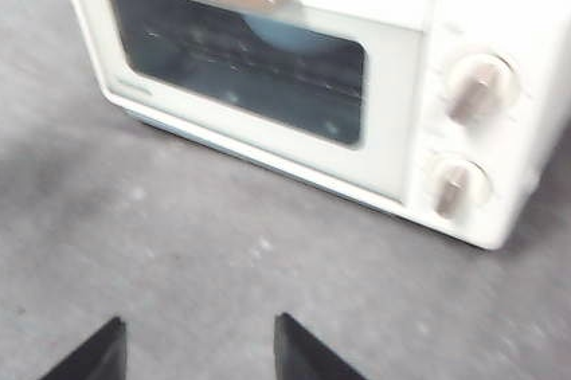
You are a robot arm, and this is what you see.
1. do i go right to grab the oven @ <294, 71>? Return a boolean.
true
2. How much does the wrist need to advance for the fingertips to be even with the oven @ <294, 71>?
30.9 cm ahead.
